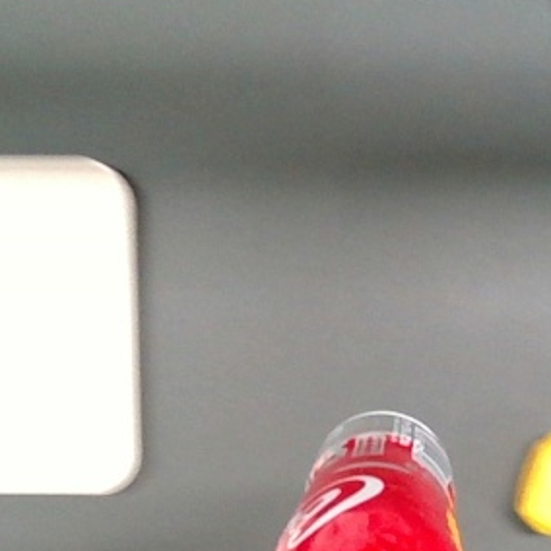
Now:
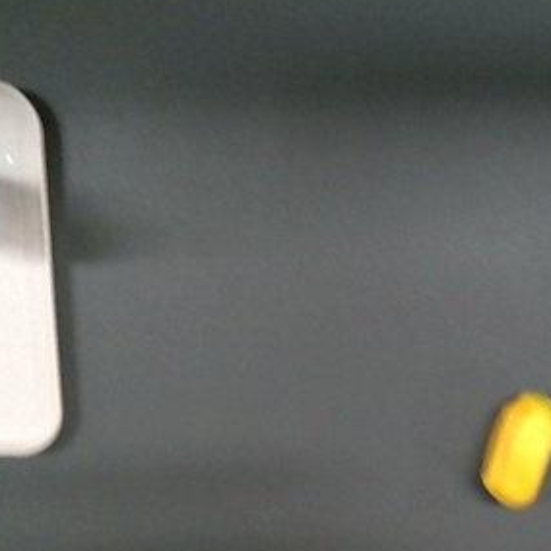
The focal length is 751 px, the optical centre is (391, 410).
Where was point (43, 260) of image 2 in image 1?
[128, 319]
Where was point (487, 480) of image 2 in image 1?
[524, 511]
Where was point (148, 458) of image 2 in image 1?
[213, 496]
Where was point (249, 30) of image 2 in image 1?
[315, 119]
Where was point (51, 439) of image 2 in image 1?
[129, 480]
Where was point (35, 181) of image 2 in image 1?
[123, 247]
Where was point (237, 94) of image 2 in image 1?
[303, 173]
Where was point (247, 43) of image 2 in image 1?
[313, 131]
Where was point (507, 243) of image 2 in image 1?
[538, 301]
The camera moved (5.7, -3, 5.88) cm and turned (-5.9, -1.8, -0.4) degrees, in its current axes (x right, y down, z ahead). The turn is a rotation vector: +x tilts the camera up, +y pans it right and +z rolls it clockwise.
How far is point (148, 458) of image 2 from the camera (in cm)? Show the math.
Same point in image 1: (213, 496)
Lens distortion: small
Without the rotation = (213, 496) rotated by (5.9, 1.8, 0.4) degrees = (238, 417)
Disparity in x = 238 − 148 = 90 px
Pixels from centre = 238 − 391 = -153 px
Depth = (focal length × move right − pixels from centre × move ahead) / disparity = (751 × 5.7 − (-153) × 5.88) / 90 = (4280.7 − (-899.64)) / 90 = 5180.34 / 90 = 57.6 cm
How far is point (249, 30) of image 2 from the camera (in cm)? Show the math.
Same point in image 1: (315, 119)
Lens distortion: small
Without the rotation = (315, 119) rotated by (5.9, 1.8, 0.4) degrees = (338, 26)
Disparity in x = 338 − 249 = 89 px
Pixels from centre = 338 − 391 = -53 px
Depth = (focal length × move right − pixels from centre × move ahead) / disparity = (751 × 5.7 − (-53) × 5.88) / 89 = (4280.7 − (-311.64)) / 89 = 4592.34 / 89 = 51.6 cm
